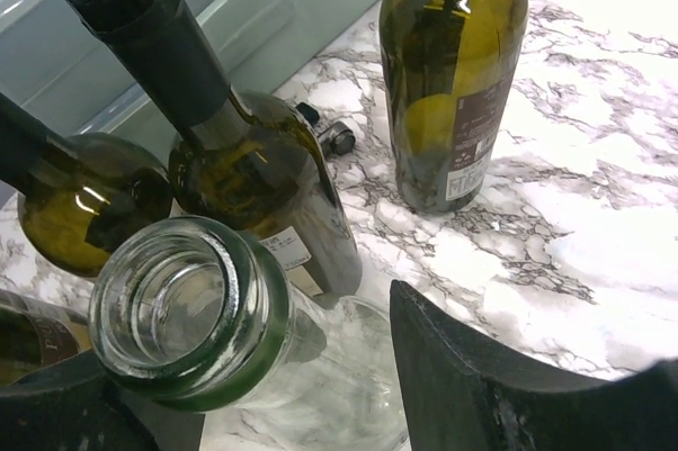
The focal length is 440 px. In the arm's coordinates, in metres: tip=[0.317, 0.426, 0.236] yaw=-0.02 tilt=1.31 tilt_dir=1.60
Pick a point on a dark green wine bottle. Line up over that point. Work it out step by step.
Dark green wine bottle: at (248, 170)
Spot straight below the gripper: (371, 376)
Error right in the image ≈ -0.025 m
Error up in the image ≈ 0.057 m
Image right, in the arm's axes = (cos(yaw), sin(yaw)) = (cos(-0.02), sin(-0.02)) = (1.000, -0.020)
Image up, in the arm's axes = (-sin(yaw), cos(yaw)) = (0.020, 1.000)
Move = error right × image right + error up × image up = -0.025 × (1.000, -0.020) + 0.057 × (0.020, 1.000) = (-0.024, 0.058) m
New position = tip + move = (0.317, 0.426) + (-0.024, 0.058) = (0.293, 0.484) m
Length of the move = √((-0.024)² + 0.058²) = 0.063 m
Already lined up (within 0.02 m)? 0.063 ≥ 0.02, so no
